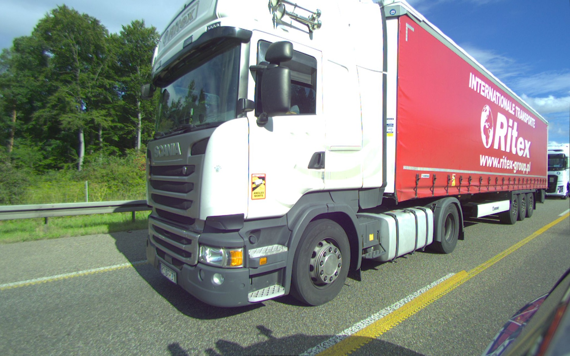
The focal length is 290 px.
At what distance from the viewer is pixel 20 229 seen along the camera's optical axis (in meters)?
7.33

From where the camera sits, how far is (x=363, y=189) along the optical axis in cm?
399

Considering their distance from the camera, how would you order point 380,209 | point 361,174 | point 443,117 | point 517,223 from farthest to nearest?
point 517,223 → point 443,117 → point 380,209 → point 361,174

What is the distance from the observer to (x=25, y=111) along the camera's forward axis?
5804 cm

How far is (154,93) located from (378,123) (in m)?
3.19

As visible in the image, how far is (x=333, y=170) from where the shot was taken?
350cm

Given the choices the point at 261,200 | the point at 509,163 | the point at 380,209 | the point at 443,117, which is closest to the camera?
the point at 261,200

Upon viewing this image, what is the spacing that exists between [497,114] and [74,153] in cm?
5060

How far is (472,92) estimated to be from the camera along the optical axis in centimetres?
645

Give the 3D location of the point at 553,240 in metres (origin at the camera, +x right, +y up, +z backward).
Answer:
(6.37, -1.48, -6.89)

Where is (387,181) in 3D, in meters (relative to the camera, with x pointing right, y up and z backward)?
(1.51, -0.09, -4.17)

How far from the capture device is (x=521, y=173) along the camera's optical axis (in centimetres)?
932

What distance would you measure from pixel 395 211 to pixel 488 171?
4772 millimetres

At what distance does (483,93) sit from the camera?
22.0ft

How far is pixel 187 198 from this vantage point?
10.6 ft

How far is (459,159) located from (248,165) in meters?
4.89

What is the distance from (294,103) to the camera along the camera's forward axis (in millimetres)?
3315

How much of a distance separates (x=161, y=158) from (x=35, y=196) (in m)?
10.1

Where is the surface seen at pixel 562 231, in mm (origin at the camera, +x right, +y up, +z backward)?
(7661, -1488, -8028)

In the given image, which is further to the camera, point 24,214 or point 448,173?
point 24,214

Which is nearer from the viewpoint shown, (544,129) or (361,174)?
(361,174)

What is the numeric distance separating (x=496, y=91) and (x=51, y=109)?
5836 cm

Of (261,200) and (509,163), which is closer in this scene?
(261,200)
